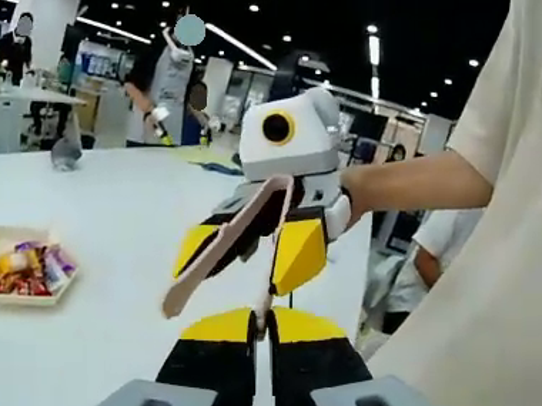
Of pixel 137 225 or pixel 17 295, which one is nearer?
pixel 17 295

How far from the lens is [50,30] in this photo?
3.506 meters

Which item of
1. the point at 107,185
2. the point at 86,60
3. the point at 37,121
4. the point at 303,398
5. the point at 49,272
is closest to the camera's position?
the point at 303,398

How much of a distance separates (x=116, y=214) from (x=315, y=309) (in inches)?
20.70

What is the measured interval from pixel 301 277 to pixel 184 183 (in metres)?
1.036

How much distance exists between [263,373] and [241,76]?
17.323 feet

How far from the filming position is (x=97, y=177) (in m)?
0.883

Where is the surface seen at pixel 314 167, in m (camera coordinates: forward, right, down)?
(0.231, 0.034, -0.027)

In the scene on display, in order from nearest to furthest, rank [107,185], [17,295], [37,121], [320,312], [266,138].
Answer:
[266,138], [17,295], [320,312], [107,185], [37,121]

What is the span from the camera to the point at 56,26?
11.700 feet

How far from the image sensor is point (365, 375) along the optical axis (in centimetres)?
6.6

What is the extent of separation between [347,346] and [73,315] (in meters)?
0.433

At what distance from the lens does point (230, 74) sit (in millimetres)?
5038

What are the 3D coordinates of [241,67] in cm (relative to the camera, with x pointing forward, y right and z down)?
(504.5, -51.4, -242.8)

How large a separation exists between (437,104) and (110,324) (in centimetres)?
610.2

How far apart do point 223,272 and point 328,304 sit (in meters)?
0.233

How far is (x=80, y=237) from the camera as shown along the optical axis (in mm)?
544

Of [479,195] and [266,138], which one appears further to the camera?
[479,195]

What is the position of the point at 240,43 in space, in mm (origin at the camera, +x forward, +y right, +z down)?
(5028, -550, -2942)

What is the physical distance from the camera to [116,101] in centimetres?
441.1

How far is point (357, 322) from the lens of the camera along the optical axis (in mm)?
573

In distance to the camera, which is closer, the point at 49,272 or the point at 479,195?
the point at 479,195

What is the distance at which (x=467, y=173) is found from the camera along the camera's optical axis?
1.006 feet
